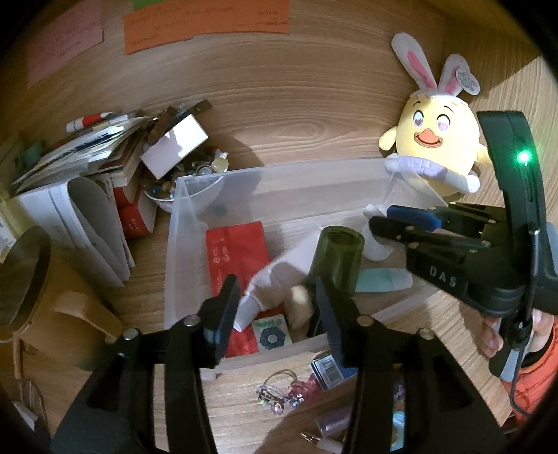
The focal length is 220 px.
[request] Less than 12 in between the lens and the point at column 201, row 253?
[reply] yes
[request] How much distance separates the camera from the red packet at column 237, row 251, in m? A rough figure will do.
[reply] 0.19 m
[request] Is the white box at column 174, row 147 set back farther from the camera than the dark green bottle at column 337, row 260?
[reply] yes
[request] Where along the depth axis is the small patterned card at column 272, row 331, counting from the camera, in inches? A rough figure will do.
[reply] 6 in
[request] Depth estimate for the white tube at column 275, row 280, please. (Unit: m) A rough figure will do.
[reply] 0.17 m
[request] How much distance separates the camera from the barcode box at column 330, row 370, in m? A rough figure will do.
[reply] 0.14 m
